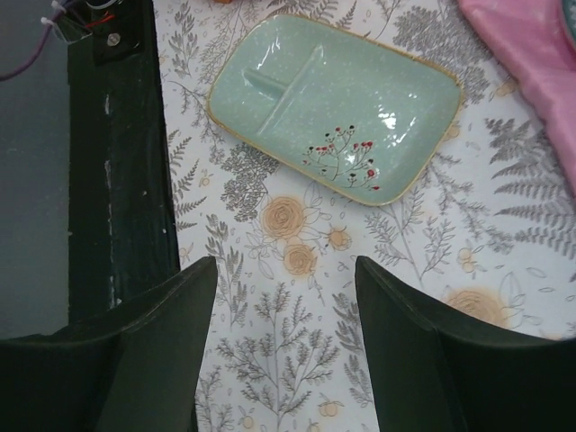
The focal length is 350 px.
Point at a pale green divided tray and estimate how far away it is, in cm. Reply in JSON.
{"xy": [355, 112], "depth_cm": 32.6}
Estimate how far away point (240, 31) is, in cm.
39.1
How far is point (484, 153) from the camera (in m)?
0.289
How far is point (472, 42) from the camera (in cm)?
31.5
